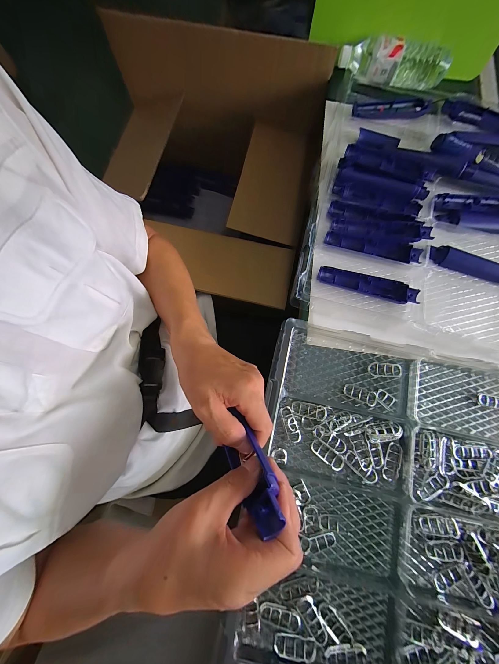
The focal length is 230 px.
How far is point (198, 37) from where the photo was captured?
552 mm

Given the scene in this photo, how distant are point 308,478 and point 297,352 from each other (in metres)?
0.185

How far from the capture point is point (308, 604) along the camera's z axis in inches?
11.82

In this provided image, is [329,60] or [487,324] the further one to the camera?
[329,60]

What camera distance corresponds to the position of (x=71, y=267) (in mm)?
217

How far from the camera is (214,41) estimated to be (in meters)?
0.540

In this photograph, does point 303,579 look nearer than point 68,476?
No

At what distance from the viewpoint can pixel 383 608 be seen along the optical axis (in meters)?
0.307

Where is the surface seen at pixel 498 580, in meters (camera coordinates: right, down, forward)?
(0.329, 0.327, 0.306)

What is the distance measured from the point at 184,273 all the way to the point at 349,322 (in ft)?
0.934

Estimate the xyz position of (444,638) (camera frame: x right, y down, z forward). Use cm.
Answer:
(24.8, 39.0, 29.4)

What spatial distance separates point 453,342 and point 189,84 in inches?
39.14

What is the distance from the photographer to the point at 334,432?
34.8 centimetres

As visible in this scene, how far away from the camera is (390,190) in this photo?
0.435 meters

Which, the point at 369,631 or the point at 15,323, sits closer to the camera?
the point at 15,323

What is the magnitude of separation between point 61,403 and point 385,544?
0.449m

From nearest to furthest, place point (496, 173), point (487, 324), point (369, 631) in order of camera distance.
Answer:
point (369, 631) < point (487, 324) < point (496, 173)

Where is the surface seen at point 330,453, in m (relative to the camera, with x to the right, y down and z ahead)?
(0.121, 0.182, 0.347)

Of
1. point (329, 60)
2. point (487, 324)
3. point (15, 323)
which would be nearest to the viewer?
point (15, 323)

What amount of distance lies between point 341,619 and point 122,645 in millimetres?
619

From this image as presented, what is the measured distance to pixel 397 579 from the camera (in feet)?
1.022

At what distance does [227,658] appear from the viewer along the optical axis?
274 millimetres

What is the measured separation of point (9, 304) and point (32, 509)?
171 millimetres
